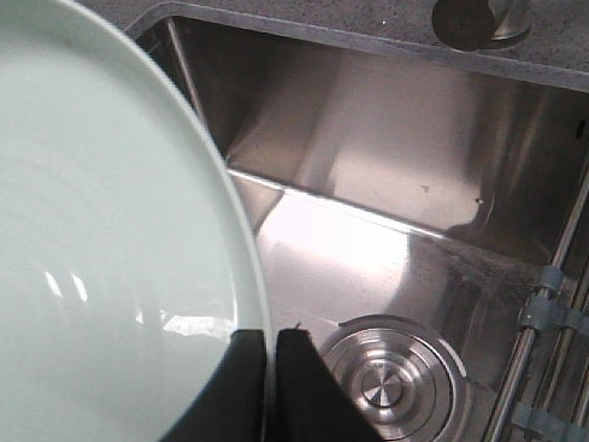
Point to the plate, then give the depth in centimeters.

(46, 267), 15.7 cm

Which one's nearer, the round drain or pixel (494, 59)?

The closer one is pixel (494, 59).

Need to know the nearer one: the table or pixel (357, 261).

I'd need a view that shows the table, and this one doesn't.

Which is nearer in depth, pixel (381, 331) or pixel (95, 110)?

That's pixel (95, 110).

